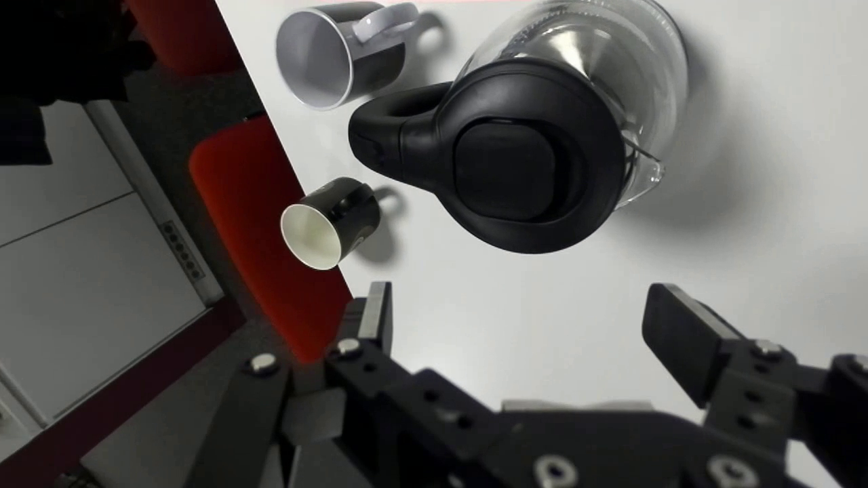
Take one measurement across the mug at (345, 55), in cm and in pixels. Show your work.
Real span ≈ 12.4 cm
Opposite edges: (278, 62), (405, 49)
Span in the image = √((405 − 278)² + (62 − 49)²) = 128 px
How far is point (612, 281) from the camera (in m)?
0.497
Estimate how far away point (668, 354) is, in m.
0.147
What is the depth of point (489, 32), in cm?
43.4
